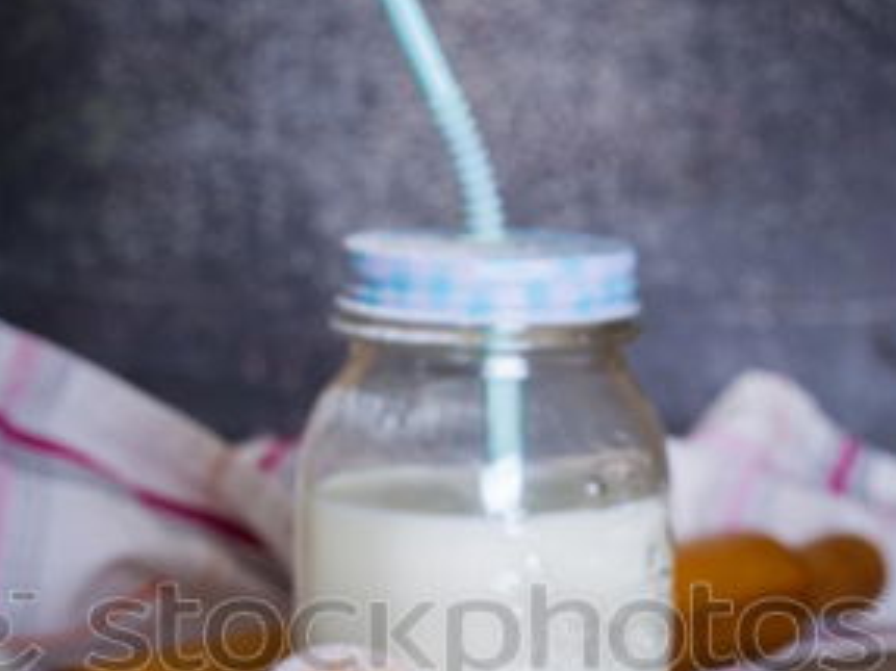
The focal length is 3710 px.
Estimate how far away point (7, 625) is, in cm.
104.5
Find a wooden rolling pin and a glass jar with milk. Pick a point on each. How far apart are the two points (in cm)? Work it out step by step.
Wooden rolling pin: pixel (763, 594), depth ≈ 102.4 cm
Glass jar with milk: pixel (497, 491), depth ≈ 84.9 cm
Gap across the image ≈ 7.9 cm
Depth gap = 102.4 - 84.9 = 17.5 cm
Distance = √(gap across the image² + depth gap²) = √(7.9² + 17.5²) = 19.2 cm
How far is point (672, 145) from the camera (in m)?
1.179
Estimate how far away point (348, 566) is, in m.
0.851
